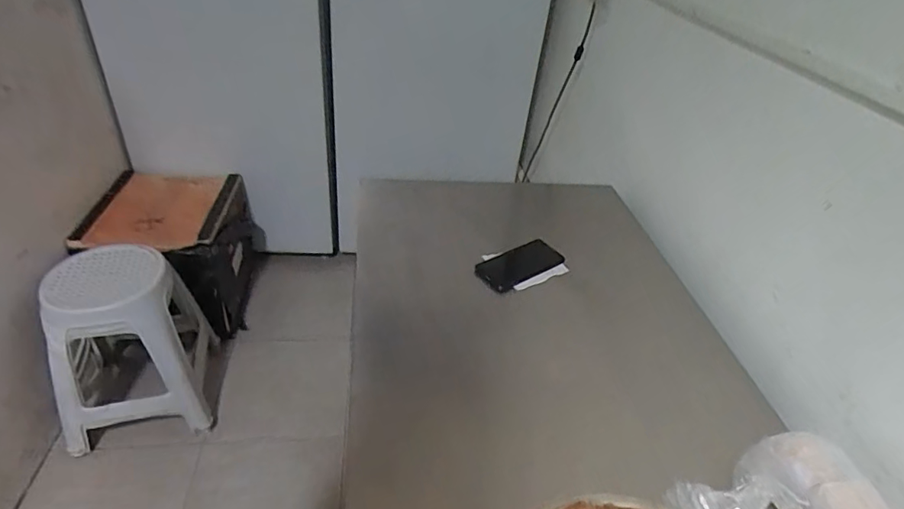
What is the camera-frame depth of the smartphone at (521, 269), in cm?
94.8
